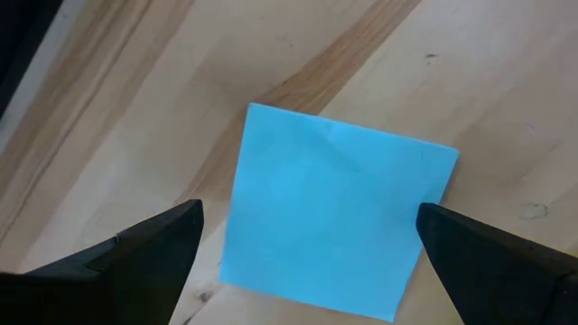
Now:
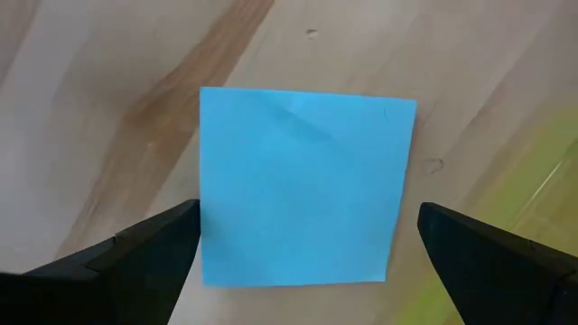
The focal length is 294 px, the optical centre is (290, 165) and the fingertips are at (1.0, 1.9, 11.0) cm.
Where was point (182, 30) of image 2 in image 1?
[306, 40]
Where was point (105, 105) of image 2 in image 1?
[224, 100]
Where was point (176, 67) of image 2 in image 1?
[293, 75]
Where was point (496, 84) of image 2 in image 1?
out of view
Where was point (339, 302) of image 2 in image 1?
out of view
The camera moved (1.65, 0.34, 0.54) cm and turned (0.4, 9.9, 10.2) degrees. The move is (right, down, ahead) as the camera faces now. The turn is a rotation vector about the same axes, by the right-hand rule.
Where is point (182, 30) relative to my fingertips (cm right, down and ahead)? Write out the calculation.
Same point in image 1: (306, 40)
Lens distortion: small
With the camera's turn undone = (306, 40) rotated by (-0.4, -9.9, -10.2) degrees = (233, 45)
Disparity in x = 233 - 182 = 51 px
Pixels from centre = 233 - 290 = -57 px
Depth = (focal length * move right - pixels from centre * move ahead) / disparity = (294 * 1.65 - (-57) * 0.54) / 51 = (485.1 - (-30.78)) / 51 = 515.88 / 51 = 10.1 cm
Right of the camera = (x - centre x) * depth / focal length = (182 - 290) * 10.1 / 294 = -3.7 cm
Down from the camera = (y - centre y) * depth / focal length = (30 - 165) * 10.1 / 294 = -4.6 cm
From the fingertips = (right, down, depth) - fingertips = (-3.7, -4.6, 10.1) - (1.0, 1.9, 11.0) = (-4.7, -6.5, -0.9) cm
Between the fingers? no
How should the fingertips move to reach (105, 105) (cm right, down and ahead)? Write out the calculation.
Same point in image 1: (224, 100)
Lens distortion: small
With the camera's turn undone = (224, 100) rotated by (-0.4, -9.9, -10.2) degrees = (157, 116)
Disparity in x = 157 - 105 = 52 px
Pixels from centre = 157 - 290 = -133 px
Depth = (focal length * move right - pixels from centre * move ahead) / disparity = (294 * 1.65 - (-133) * 0.54) / 52 = (485.1 - (-71.82)) / 52 = 556.92 / 52 = 10.7 cm
Right of the camera ~ -6.9 cm
Down from the camera ~ -2.2 cm
From the fingertips = (right, down, depth) - fingertips = (-6.9, -2.2, 10.7) - (1.0, 1.9, 11.0) = (-7.9, -4.1, -0.3) cm
Between the fingers? no
